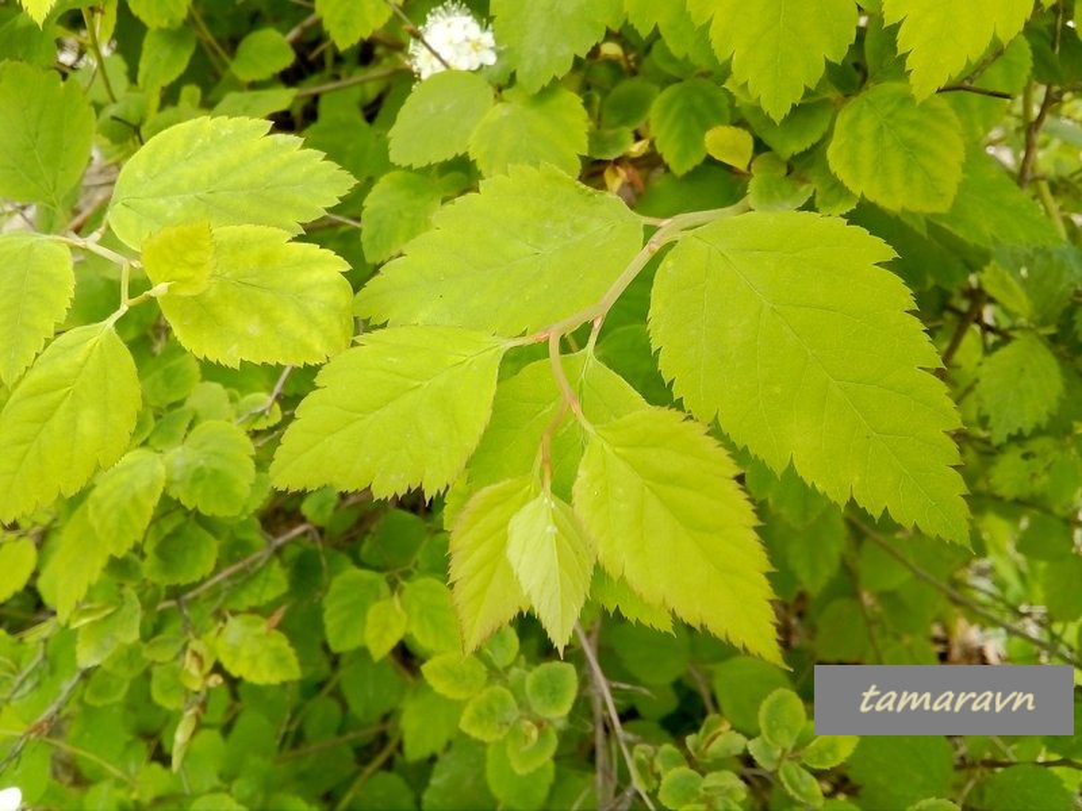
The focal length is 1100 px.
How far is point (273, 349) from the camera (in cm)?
15.2
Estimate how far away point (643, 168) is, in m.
0.211
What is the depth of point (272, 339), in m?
0.152
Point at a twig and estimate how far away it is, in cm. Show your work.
Pixel: (240, 565)
Opposite edges: (158, 608), (311, 525)
Size in pixels = √((311 − 158)² + (608 − 525)²) = 174 px
Real size ≈ 3.8 cm
Distance = focal length × real size ÷ size in pixels = 1100 × 3.8 ÷ 174 = 24.0 cm
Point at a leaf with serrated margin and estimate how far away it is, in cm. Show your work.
Pixel: (812, 361)
Opposite edges: (687, 234), (966, 542)
Size in pixels = √((966 − 687)² + (542 − 234)²) = 416 px
Real size ≈ 5.5 cm
Distance = focal length × real size ÷ size in pixels = 1100 × 5.5 ÷ 416 = 14.5 cm
